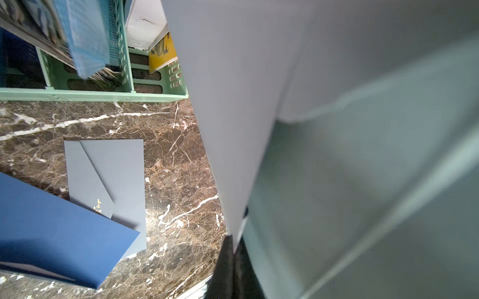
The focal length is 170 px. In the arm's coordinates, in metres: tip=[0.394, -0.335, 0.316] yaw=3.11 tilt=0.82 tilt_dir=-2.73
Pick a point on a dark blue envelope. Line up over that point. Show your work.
Dark blue envelope: pixel (52, 227)
Going straight down, the gripper lands at: (121, 160)
Gap right in the image ≈ -0.098 m
Gap up in the image ≈ -0.086 m
Image right, in the arm's axes = (cos(yaw), sin(yaw)) = (cos(3.11), sin(3.11)) = (-1.000, 0.032)
Image up, in the arm's axes = (-sin(yaw), cos(yaw)) = (-0.032, -1.000)
Move = gap right * image right + gap up * image up = -0.098 * (-1.000, 0.032) + (-0.086) * (-0.032, -1.000) = (0.101, 0.083) m
New position = tip + move = (0.394, -0.335) + (0.101, 0.083) = (0.495, -0.252) m
Length of the move = sqrt(0.101^2 + 0.083^2) = 0.131 m
Lined up before moving (within 0.02 m)? 0.131 >= 0.02, so no
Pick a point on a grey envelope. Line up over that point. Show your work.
Grey envelope: pixel (116, 168)
Going straight down, the gripper lands at: (121, 160)
Gap right in the image ≈ -0.009 m
Gap up in the image ≈ -0.013 m
Image right, in the arm's axes = (cos(yaw), sin(yaw)) = (cos(3.11), sin(3.11)) = (-1.000, 0.032)
Image up, in the arm's axes = (-sin(yaw), cos(yaw)) = (-0.032, -1.000)
Move = gap right * image right + gap up * image up = -0.009 * (-1.000, 0.032) + (-0.013) * (-0.032, -1.000) = (0.009, 0.013) m
New position = tip + move = (0.394, -0.335) + (0.009, 0.013) = (0.403, -0.322) m
Length of the move = sqrt(0.009^2 + 0.013^2) = 0.016 m
Lined up before moving (within 0.02 m)? 0.016 < 0.02, so yes
